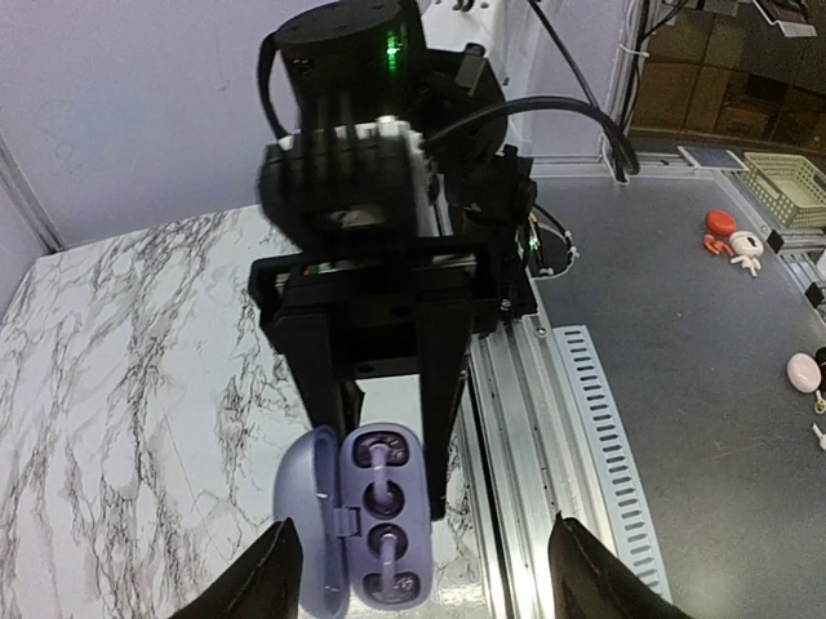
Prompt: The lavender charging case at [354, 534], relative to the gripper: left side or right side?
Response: left

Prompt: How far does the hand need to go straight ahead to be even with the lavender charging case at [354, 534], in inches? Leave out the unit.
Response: 0.9

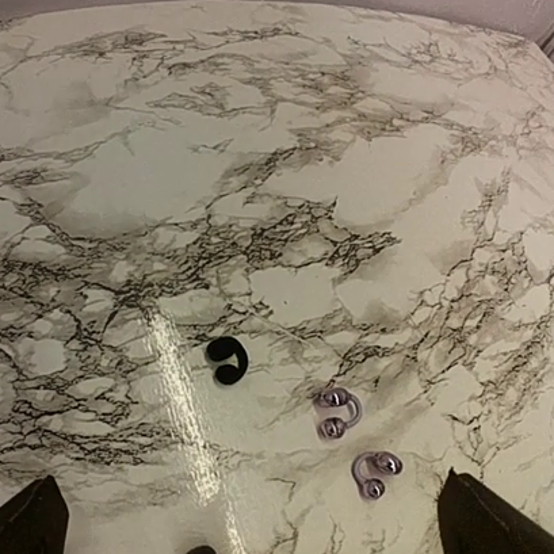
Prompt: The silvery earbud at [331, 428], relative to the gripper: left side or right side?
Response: right

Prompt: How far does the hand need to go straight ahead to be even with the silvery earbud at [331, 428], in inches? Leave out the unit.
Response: 4.9

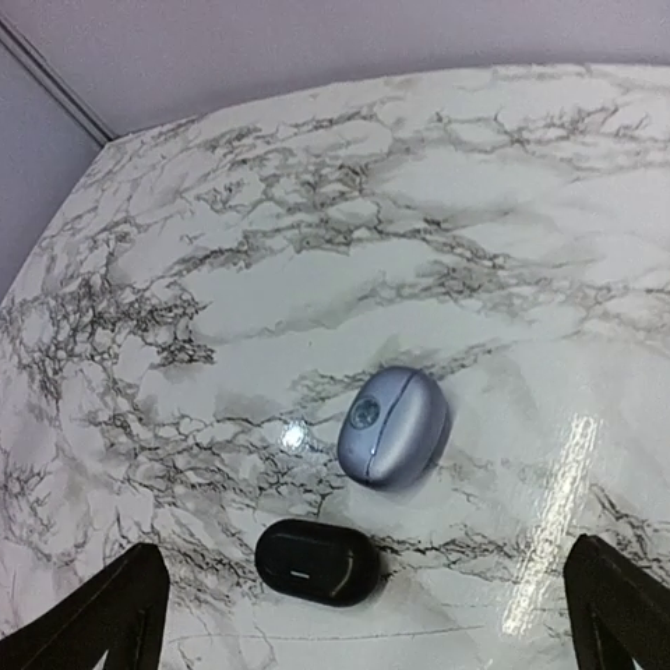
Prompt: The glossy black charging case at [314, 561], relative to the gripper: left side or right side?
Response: left

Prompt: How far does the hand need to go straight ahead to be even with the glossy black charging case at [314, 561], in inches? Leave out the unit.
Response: 3.0

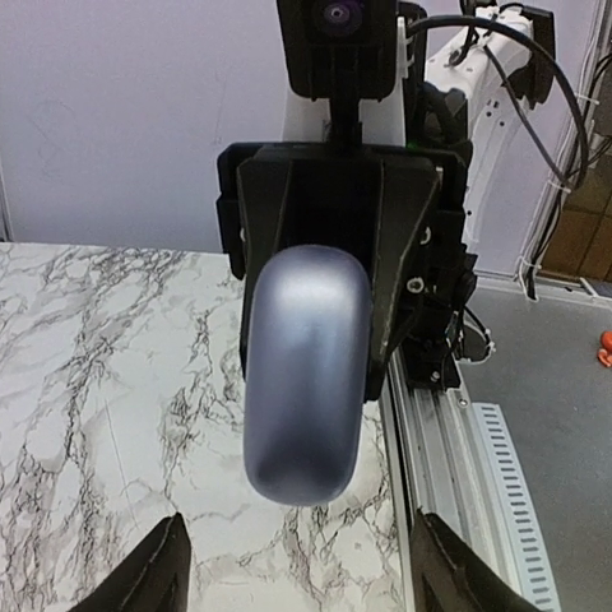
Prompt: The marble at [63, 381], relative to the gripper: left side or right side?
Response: left

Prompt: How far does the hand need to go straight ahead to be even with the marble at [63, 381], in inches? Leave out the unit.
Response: 11.7

